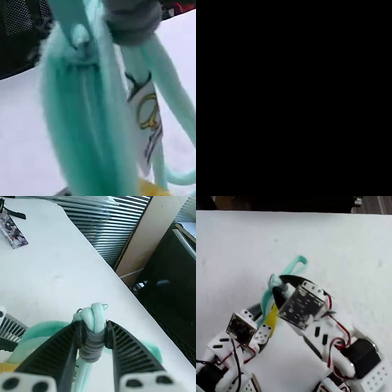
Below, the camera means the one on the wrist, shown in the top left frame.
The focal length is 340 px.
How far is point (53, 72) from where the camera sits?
0.09 m

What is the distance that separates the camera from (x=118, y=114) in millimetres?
98

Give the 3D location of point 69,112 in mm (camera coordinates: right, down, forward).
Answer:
(-8, 4, 94)

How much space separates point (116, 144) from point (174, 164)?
9.73 inches

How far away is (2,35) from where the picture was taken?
2.079 ft

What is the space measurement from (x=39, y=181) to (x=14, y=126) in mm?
99

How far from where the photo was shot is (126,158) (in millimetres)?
101

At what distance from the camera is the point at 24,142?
0.39m

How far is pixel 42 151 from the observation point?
0.38 m

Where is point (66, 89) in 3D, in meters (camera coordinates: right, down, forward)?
(-0.008, -0.002, 0.093)

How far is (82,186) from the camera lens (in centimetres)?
10.0

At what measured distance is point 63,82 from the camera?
93 mm

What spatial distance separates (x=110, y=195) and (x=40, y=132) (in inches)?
12.15

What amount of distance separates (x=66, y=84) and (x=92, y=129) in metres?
0.01

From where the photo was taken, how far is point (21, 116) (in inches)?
17.04

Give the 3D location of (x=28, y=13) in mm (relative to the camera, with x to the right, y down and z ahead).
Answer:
(-122, -150, 633)
